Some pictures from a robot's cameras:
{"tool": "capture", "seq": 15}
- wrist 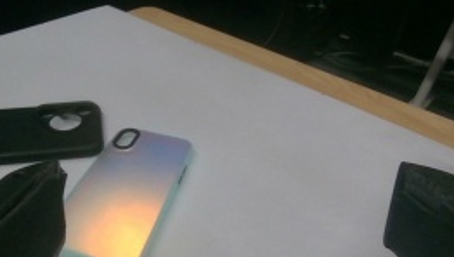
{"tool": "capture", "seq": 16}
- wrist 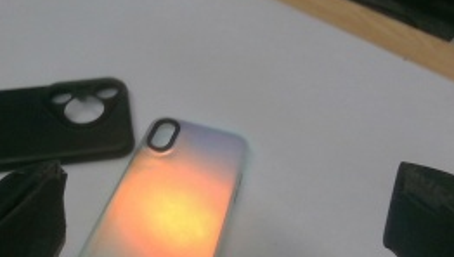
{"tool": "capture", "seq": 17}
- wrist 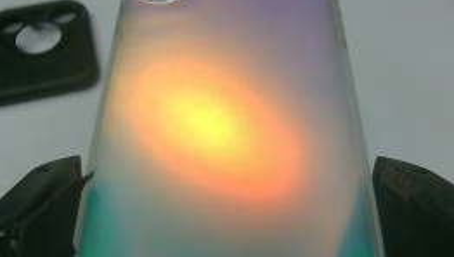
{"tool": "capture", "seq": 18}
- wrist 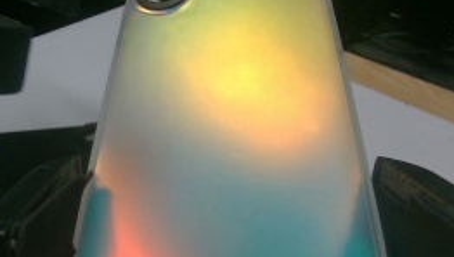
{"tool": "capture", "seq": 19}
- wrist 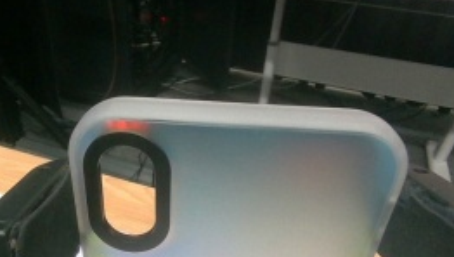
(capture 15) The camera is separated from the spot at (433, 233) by eight centimetres.
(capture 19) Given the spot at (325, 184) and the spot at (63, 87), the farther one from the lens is the spot at (63, 87).
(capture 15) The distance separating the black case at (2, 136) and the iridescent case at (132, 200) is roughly fourteen centimetres.
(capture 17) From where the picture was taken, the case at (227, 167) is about nine centimetres away.
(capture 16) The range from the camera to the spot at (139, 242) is twenty-two centimetres.
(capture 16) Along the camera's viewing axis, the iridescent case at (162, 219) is twenty-three centimetres out.
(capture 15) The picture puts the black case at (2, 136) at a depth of thirty-two centimetres.
